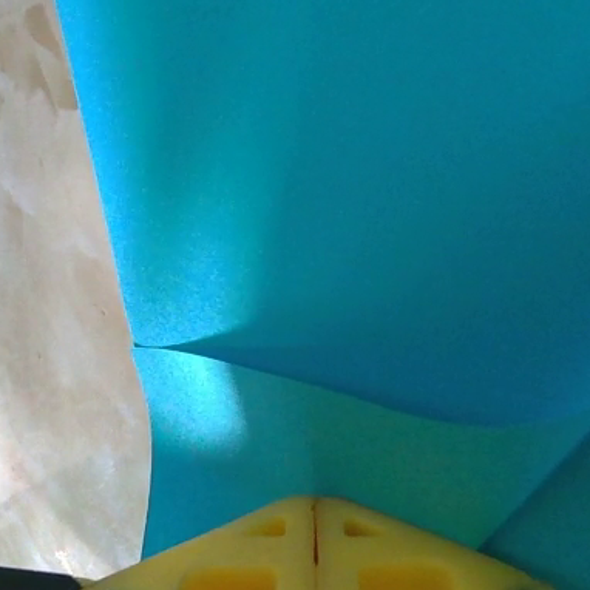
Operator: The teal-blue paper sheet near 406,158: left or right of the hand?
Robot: right
